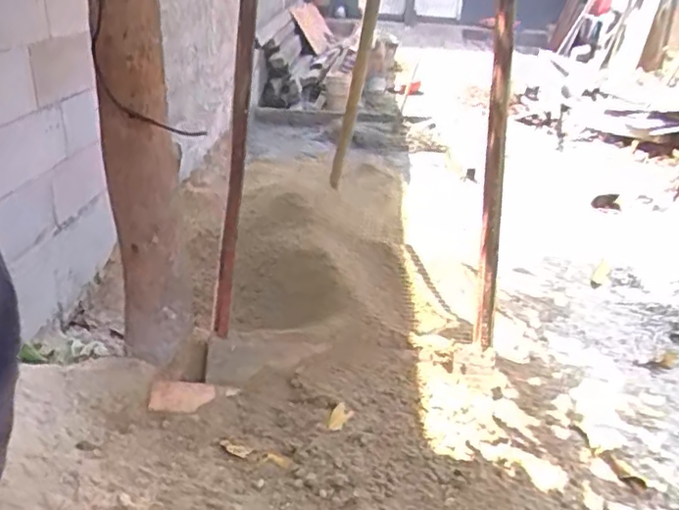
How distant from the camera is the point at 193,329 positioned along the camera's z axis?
1869 mm

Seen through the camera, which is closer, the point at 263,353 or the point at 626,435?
the point at 263,353

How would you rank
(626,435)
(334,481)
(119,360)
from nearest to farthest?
(334,481)
(119,360)
(626,435)

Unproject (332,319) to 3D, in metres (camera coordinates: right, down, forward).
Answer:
(-0.022, 0.209, 2.056)

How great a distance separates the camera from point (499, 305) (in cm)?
286.2

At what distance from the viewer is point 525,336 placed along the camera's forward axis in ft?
8.70

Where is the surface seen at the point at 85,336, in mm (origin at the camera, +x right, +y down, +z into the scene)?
(-919, 296, 2286)

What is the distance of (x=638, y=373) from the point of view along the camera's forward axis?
2512 mm

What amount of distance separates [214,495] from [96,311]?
3.521 ft

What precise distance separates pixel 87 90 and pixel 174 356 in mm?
984

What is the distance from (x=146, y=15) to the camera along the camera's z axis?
1.59m

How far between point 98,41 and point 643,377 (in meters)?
2.27

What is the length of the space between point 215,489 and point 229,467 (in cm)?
9.1

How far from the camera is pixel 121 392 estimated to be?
179.2 cm

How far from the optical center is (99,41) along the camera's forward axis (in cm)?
163.5

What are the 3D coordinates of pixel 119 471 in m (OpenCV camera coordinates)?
(-0.546, 0.535, 1.564)

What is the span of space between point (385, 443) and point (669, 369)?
1.46 metres

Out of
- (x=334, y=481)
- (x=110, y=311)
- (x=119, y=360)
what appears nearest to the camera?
(x=334, y=481)

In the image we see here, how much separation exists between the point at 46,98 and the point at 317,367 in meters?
1.33

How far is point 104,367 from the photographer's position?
1838 millimetres

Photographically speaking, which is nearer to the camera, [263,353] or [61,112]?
[263,353]

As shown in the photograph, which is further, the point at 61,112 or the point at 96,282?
the point at 96,282

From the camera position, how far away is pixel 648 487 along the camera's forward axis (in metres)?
1.88
